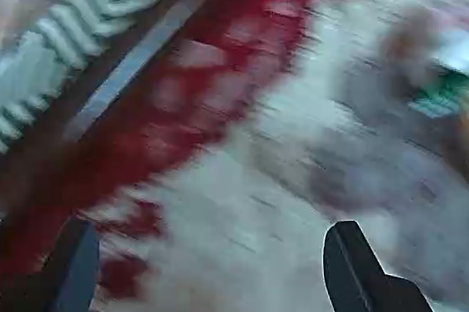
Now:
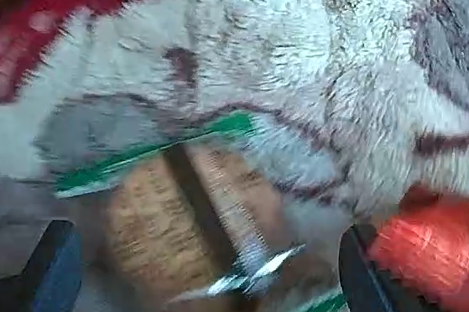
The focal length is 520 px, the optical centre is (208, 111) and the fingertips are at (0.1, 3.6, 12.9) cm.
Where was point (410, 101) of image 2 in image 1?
out of view
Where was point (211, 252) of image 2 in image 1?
out of view
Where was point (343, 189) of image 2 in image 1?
out of view
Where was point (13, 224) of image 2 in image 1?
[352, 166]
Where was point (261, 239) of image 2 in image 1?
out of view
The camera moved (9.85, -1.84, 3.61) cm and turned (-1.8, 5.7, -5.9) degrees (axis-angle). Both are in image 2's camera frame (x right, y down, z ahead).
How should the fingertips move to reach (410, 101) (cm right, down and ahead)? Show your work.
Same point in image 1: out of view, so can't triangulate
Estimated depth ≈ 17.2 cm
Right of the camera ≈ 7.1 cm
Down from the camera ≈ -0.4 cm
From the fingertips = (right, down, depth) − fingertips = (7.1, -0.4, 17.2) − (0.1, 3.6, 12.9) = (7.0, -4.0, 4.3) cm
Is that point where the fingertips would close? no
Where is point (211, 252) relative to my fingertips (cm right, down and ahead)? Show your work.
Same point in image 1: out of view, so can't triangulate
Estimated depth ≈ 12.8 cm
Right of the camera = (x − centre x) × depth ÷ focal length = (211 − 208) × 12.8 ÷ 520 = 0.1 cm
Down from the camera = (y − centre y) × depth ÷ focal length = (252 − 111) × 12.8 ÷ 520 = 3.5 cm
From the fingertips = (right, down, depth) − fingertips = (0.1, 3.5, 12.8) − (0.1, 3.6, 12.9) = (0.0, -0.1, -0.1) cm
Is that point where the fingertips would close? yes
